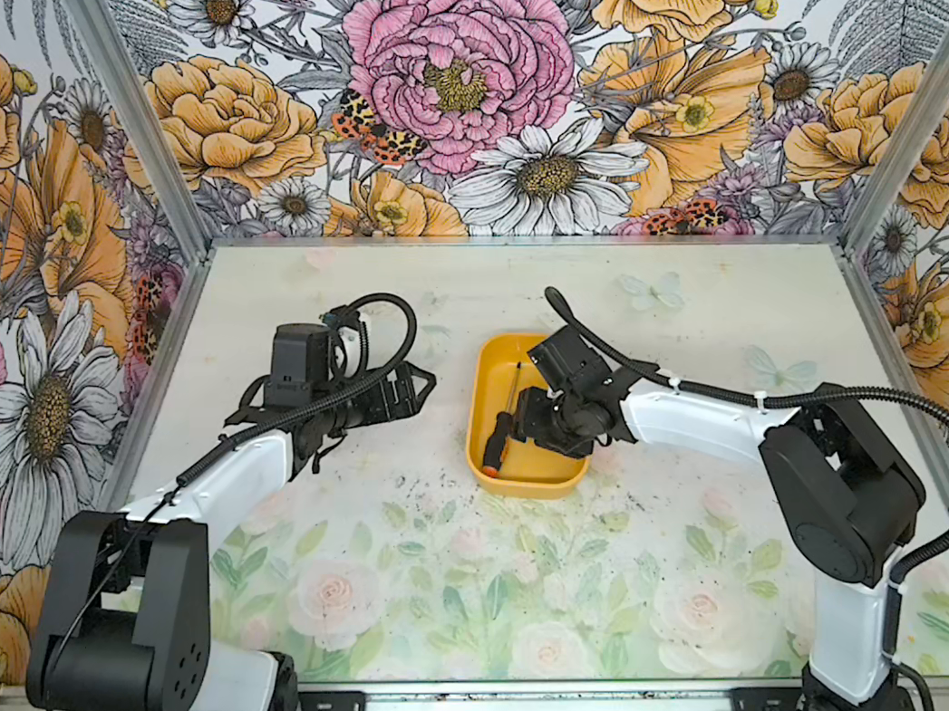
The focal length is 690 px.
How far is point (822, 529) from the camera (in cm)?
51.6
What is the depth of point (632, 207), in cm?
123.6
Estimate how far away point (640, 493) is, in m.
0.935
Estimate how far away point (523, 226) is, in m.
1.258
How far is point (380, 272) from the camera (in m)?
1.207
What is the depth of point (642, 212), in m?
1.240
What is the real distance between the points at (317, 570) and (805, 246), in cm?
98.5
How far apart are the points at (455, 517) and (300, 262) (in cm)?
55.5
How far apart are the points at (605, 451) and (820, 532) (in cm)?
46.5
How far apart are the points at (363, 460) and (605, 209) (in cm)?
61.0
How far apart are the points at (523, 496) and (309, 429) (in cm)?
35.8
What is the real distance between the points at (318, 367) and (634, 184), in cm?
68.0
